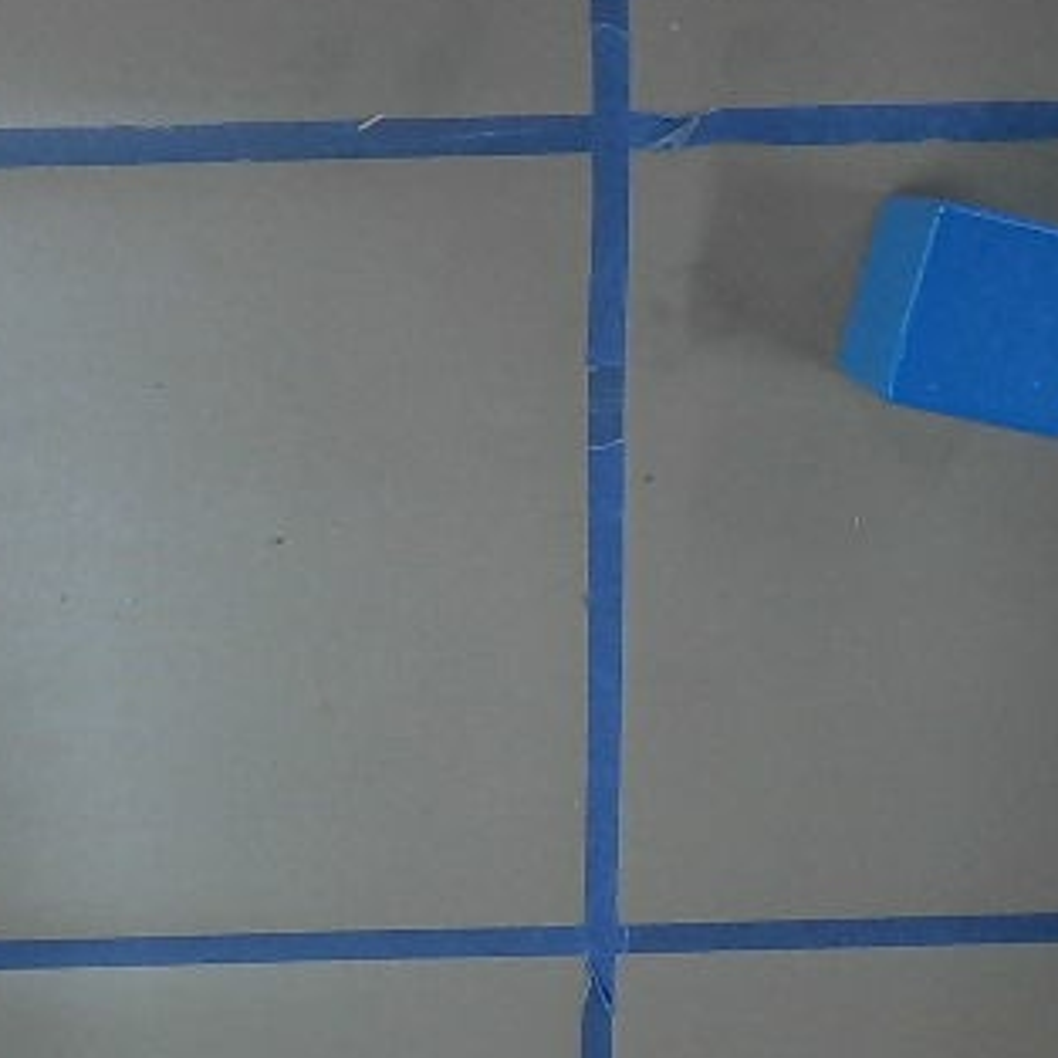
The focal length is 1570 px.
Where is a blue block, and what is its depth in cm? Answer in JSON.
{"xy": [975, 319], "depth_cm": 38.2}
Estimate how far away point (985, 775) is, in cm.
47.2
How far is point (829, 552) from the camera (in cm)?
45.1
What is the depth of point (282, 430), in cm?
44.0
